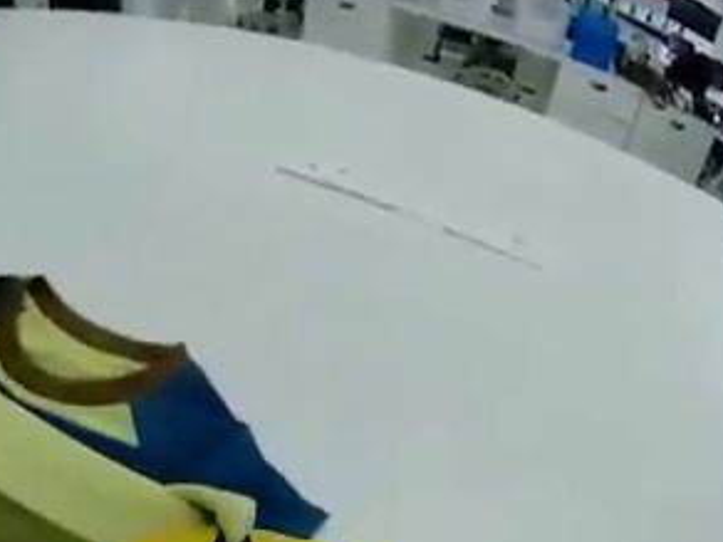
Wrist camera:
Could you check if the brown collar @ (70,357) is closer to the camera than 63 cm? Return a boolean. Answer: True
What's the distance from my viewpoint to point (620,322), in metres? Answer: 0.456 m.
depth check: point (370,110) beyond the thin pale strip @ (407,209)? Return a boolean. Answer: True
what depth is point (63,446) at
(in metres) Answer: 0.141 m.
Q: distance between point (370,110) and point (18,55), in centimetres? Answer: 66.1 cm.
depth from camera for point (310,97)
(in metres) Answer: 0.755 m.
